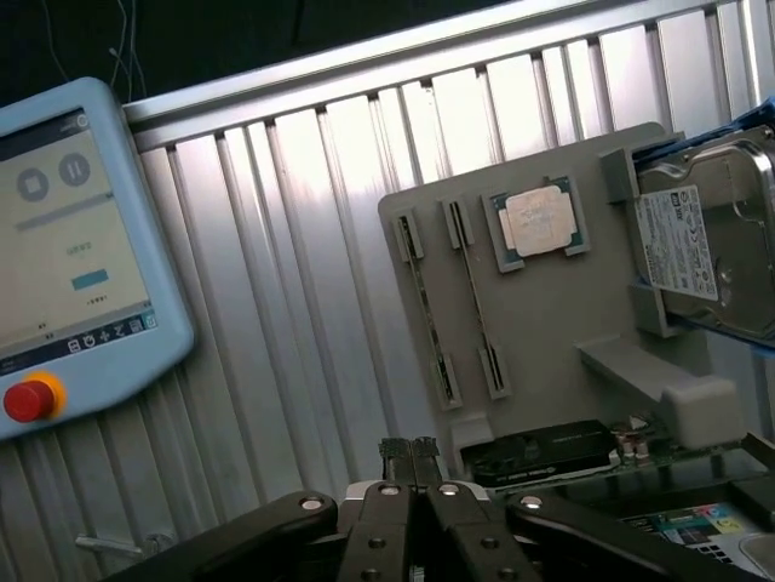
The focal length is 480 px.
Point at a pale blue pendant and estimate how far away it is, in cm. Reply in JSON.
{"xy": [73, 243], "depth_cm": 34.5}
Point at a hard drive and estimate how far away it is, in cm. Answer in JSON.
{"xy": [709, 243], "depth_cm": 24.2}
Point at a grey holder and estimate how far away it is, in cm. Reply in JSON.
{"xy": [569, 329], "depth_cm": 34.8}
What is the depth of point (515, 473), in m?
0.291
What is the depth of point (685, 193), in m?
0.251
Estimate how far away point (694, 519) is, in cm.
33.5
